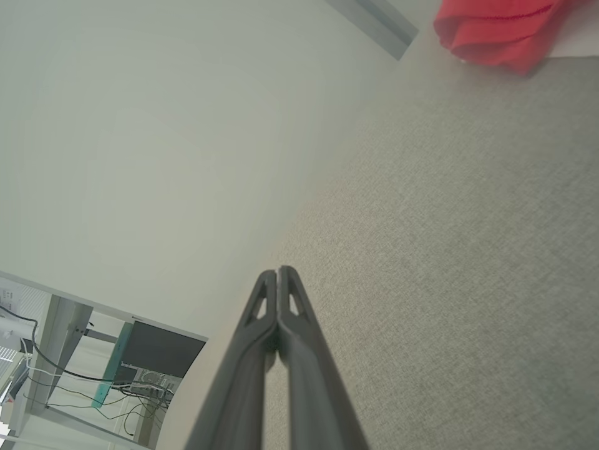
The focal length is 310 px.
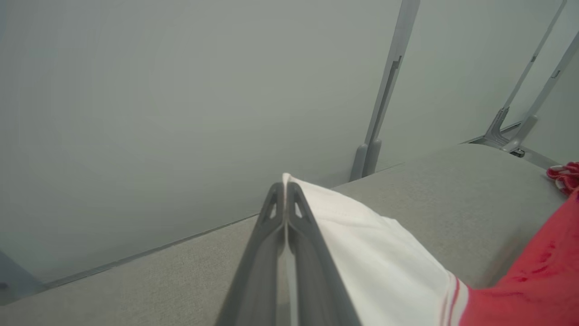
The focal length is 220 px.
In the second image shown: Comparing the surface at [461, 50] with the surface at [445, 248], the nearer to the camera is the surface at [445, 248].
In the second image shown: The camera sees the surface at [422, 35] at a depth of 23.6 inches.
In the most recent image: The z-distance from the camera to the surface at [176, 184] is 19.2 inches.
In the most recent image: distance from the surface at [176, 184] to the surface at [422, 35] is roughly 29.7 inches
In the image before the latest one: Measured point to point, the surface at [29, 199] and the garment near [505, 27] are 36.7 inches apart.
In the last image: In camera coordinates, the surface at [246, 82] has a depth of 17.4 inches.
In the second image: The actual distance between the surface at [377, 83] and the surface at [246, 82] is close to 15.1 inches.
